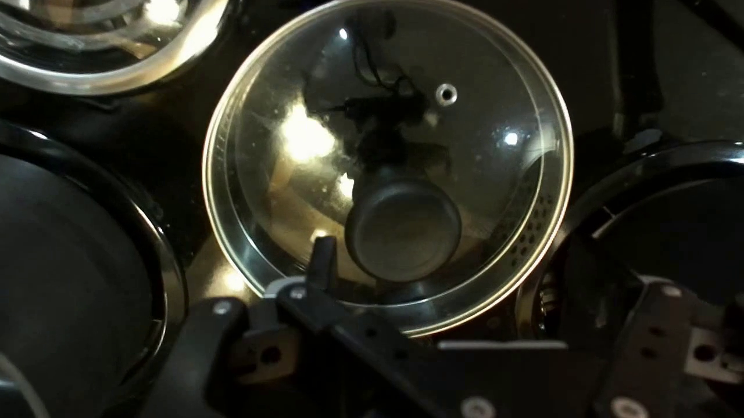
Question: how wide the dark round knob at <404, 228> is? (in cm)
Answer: About 5.0 centimeters.

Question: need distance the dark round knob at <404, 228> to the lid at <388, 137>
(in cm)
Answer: About 9.0 centimeters.

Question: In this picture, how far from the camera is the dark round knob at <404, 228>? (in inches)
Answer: About 7.2 inches.

